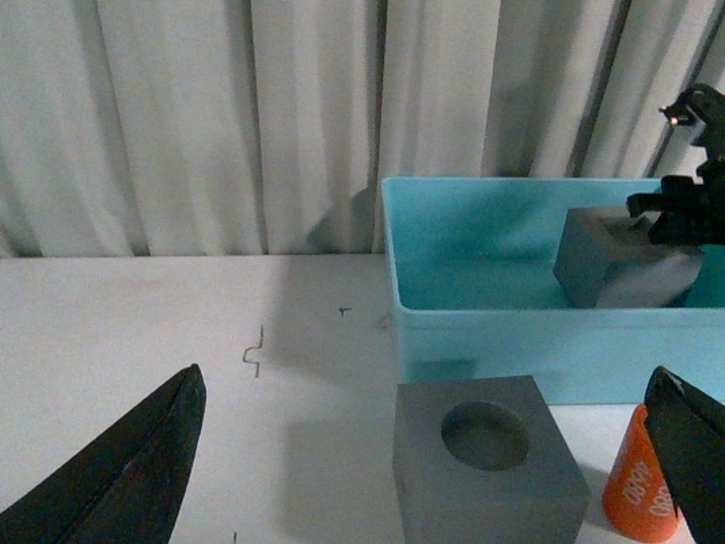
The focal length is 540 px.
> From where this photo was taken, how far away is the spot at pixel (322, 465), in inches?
15.4 inches.
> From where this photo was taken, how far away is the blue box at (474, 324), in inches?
14.8 inches.
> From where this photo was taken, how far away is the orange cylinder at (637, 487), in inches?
12.7 inches.
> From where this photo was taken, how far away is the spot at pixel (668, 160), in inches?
22.7 inches.
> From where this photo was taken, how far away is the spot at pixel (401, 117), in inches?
20.7 inches.
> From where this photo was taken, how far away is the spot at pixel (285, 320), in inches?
20.9 inches.
